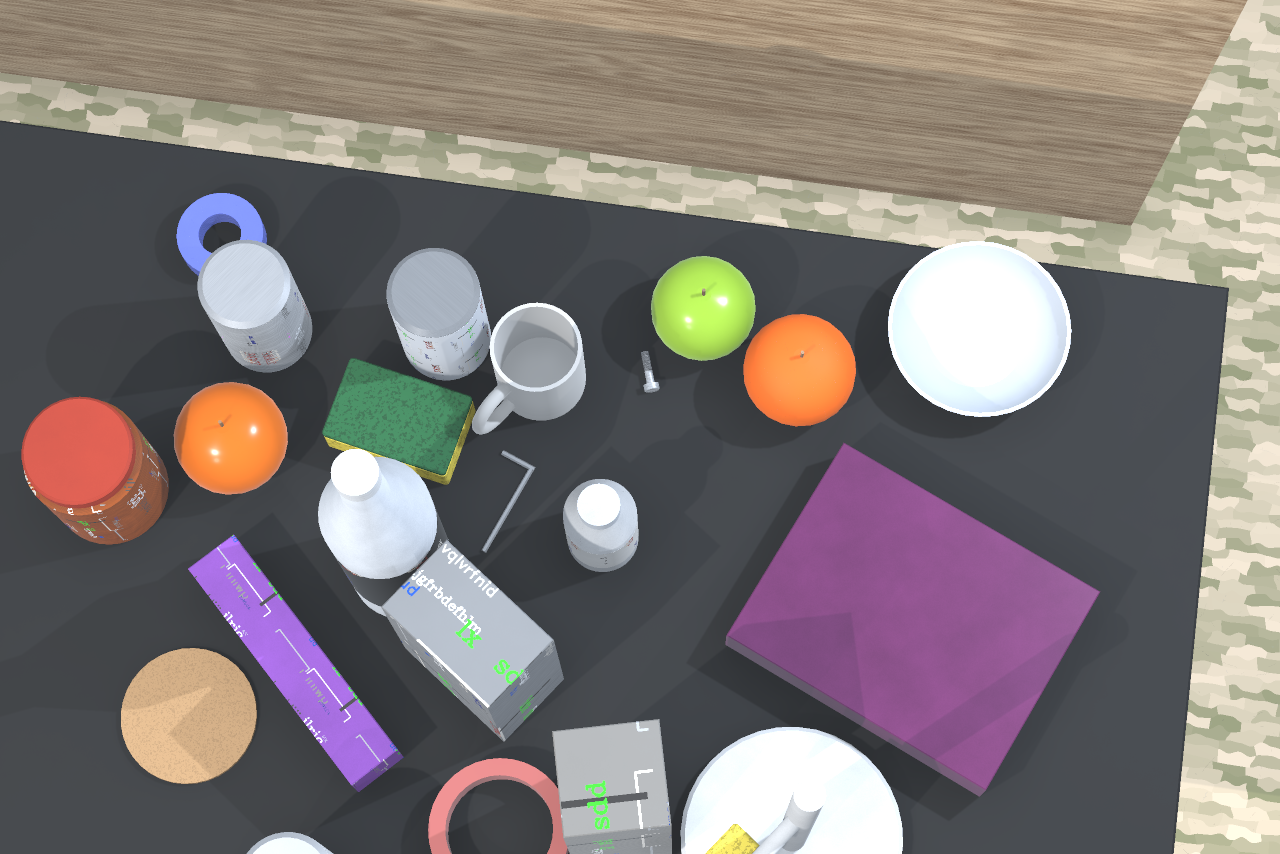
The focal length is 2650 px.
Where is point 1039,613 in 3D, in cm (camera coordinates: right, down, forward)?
(28.4, 13.2, 188.4)

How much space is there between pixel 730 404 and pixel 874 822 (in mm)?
325

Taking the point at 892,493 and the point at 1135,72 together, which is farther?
the point at 1135,72

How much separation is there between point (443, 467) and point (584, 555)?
4.86 inches

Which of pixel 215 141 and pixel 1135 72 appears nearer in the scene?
pixel 1135 72

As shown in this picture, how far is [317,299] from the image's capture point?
199.1 cm

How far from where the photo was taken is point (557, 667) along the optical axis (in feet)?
6.082

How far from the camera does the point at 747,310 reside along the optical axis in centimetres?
192.8

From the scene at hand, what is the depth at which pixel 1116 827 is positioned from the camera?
1886mm

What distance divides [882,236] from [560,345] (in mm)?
805

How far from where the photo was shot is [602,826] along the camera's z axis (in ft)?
5.487

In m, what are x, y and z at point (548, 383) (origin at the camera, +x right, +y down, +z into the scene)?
(-0.068, -0.032, 1.968)

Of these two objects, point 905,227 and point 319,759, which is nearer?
point 319,759

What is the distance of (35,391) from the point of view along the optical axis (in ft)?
6.484

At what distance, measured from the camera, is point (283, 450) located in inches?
75.56

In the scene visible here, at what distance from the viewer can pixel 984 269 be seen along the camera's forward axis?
6.471 ft

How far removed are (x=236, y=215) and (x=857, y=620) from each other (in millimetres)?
554
